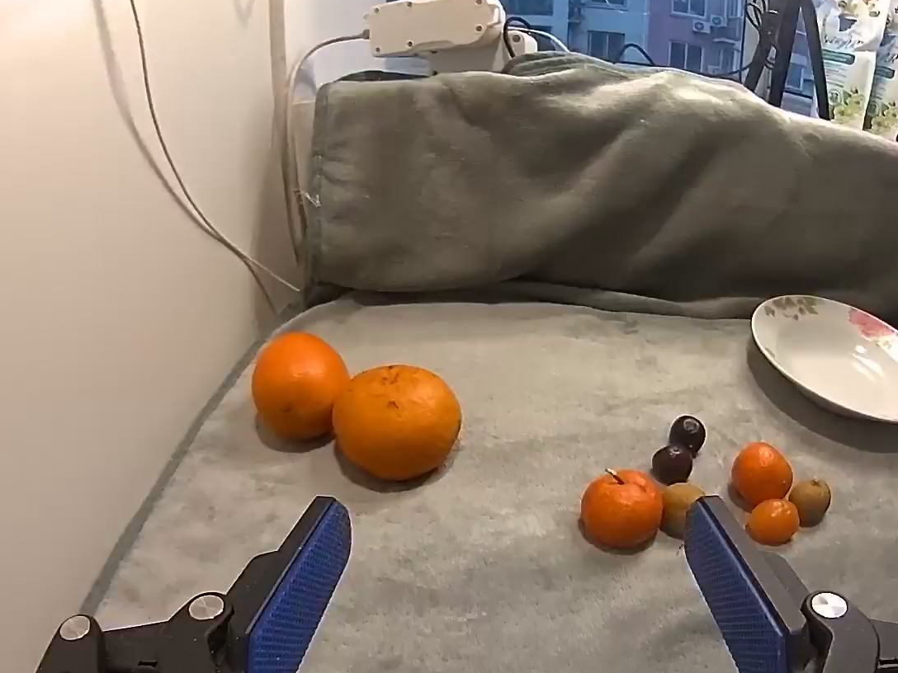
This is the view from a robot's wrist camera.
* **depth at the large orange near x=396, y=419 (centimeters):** 25.9
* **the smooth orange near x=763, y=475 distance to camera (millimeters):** 252
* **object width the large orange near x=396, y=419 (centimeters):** 6.7
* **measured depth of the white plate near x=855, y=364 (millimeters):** 378
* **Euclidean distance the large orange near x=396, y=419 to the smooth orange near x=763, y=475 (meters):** 0.202
